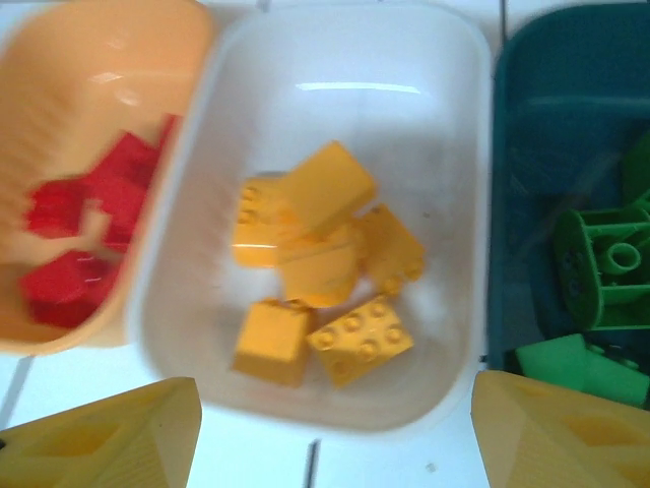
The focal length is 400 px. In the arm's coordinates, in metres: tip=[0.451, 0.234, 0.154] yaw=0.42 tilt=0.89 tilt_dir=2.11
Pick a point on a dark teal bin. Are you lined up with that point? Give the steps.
Dark teal bin: pixel (569, 82)
Spot straight below the gripper: (366, 412)
Offset right in the picture ≈ 0.139 m
Offset up in the picture ≈ 0.190 m
Picture right, in the arm's axes = (cos(yaw), sin(yaw)) = (cos(0.42), sin(0.42)) = (0.913, 0.408)
Picture up, in the arm's axes = (-sin(yaw), cos(yaw)) = (-0.408, 0.913)
Move = offset right * picture right + offset up * picture up = 0.139 * (0.913, 0.408) + 0.190 * (-0.408, 0.913) = (0.049, 0.230) m
Goal = tip + move = (0.451, 0.234) + (0.049, 0.230) = (0.500, 0.464) m
Distance to move = sqrt(0.049^2 + 0.230^2) = 0.235 m
Lined up (within 0.02 m)? 0.235 >= 0.02, so no
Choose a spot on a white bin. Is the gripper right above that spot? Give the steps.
White bin: pixel (335, 61)
Spot straight below the gripper: (366, 412)
Offset right in the picture ≈ -0.009 m
Offset up in the picture ≈ 0.225 m
Picture right, in the arm's axes = (cos(yaw), sin(yaw)) = (cos(0.42), sin(0.42)) = (0.913, 0.408)
Picture up, in the arm's axes = (-sin(yaw), cos(yaw)) = (-0.408, 0.913)
Move = offset right * picture right + offset up * picture up = -0.009 * (0.913, 0.408) + 0.225 * (-0.408, 0.913) = (-0.100, 0.202) m
Goal = tip + move = (0.451, 0.234) + (-0.100, 0.202) = (0.351, 0.436) m
Distance to move = sqrt((-0.100)^2 + 0.202^2) = 0.225 m
Lined up (within 0.02 m)? 0.225 >= 0.02, so no
